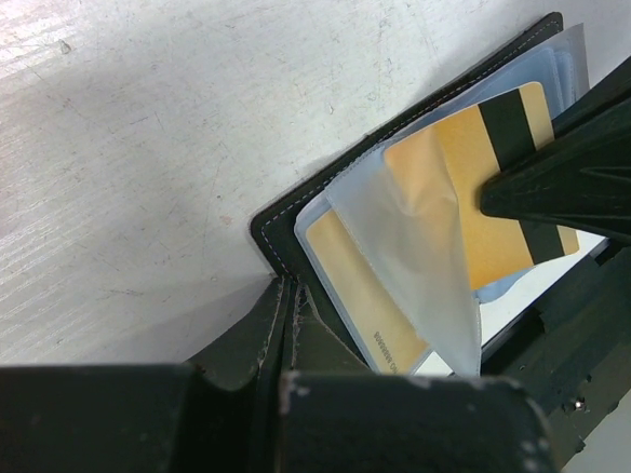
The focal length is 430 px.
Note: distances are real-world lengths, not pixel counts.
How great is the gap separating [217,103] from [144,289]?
60mm

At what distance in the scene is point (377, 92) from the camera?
0.15 m

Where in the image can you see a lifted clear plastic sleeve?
[415,271]

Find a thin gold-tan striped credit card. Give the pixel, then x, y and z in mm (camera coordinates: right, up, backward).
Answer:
(467,149), at (53, 31, -151)

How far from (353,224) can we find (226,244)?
45 mm

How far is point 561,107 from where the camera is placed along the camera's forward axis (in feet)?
0.58

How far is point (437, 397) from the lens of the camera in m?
0.03

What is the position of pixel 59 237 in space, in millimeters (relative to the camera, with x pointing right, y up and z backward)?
(-69, 0, -113)

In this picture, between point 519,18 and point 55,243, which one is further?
point 519,18

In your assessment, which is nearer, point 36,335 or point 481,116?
point 36,335

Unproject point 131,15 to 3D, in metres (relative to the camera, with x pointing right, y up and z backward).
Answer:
(-0.047, 0.057, -0.108)

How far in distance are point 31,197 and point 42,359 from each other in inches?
1.85

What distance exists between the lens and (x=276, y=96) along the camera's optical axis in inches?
5.21

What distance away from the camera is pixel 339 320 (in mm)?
162

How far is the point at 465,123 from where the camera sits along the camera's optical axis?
14.6 cm

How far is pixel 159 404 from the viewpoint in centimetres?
3.2

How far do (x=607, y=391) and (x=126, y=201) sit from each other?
34.7 centimetres

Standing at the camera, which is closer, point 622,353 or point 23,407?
point 23,407

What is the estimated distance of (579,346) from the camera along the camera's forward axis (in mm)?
273
